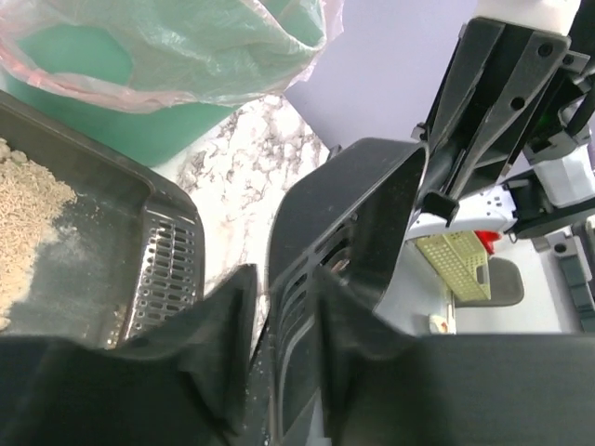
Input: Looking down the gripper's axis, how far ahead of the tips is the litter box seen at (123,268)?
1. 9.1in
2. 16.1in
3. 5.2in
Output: 3
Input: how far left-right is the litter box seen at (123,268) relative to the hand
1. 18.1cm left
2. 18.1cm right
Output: 1
